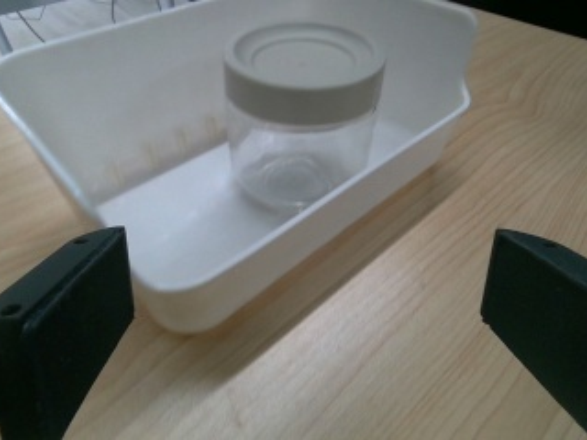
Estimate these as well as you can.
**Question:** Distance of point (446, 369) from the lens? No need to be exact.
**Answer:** Approx. 18 cm.

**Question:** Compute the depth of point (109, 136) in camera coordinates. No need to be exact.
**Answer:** Approx. 23 cm.

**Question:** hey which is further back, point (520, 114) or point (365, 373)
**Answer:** Point (520, 114).

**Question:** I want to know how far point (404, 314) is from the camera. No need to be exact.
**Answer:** Approx. 20 cm.

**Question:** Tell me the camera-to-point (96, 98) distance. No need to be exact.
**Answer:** Approx. 22 cm.

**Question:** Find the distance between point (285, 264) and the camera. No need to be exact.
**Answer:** Approx. 19 cm.

